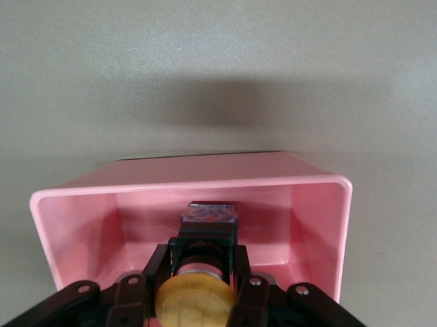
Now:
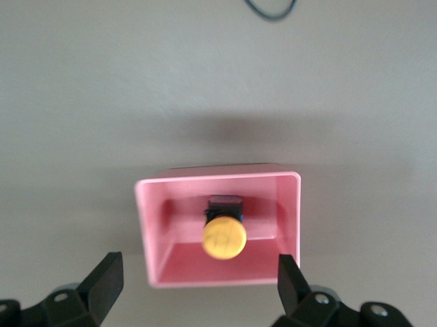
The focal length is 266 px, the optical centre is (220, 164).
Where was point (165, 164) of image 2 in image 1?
[110, 152]
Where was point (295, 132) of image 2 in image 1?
[326, 101]
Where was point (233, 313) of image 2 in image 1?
out of view
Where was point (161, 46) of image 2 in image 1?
out of view
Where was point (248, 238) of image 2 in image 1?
hidden
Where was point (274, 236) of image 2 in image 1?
[285, 261]
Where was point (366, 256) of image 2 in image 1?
[415, 286]
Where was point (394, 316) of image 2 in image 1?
on the gripper
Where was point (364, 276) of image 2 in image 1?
[410, 312]
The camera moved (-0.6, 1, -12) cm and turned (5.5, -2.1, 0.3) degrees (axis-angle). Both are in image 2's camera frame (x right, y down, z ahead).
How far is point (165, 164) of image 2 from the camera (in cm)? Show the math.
In image 1: (110, 152)
Lens distortion: small
With the camera's turn undone = (110, 152) rotated by (-5.5, 2.1, -0.3) degrees = (121, 178)
Parallax in x = 121 − 165 = -44 px
Pixels from centre = 121 − 220 = -99 px
Depth = (focal length × move right − pixels from centre × move ahead) ÷ parallax = (266 × (-0.6) − (-99) × (-12)) ÷ (-44) = (-159.6 − 1188) ÷ (-44) = -1347.6 ÷ (-44) = 30.6 cm
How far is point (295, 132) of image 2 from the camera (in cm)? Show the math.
In image 1: (326, 101)
Lens distortion: small
With the camera's turn undone = (326, 101) rotated by (-5.5, 2.1, -0.3) degrees = (335, 126)
Parallax in x = 335 − 295 = 40 px
Pixels from centre = 335 − 220 = 115 px
Depth = (focal length × move right − pixels from centre × move ahead) ÷ parallax = (266 × (-0.6) − 115 × (-12)) ÷ 40 = (-159.6 − (-1380)) ÷ 40 = 1220.4 ÷ 40 = 30.5 cm
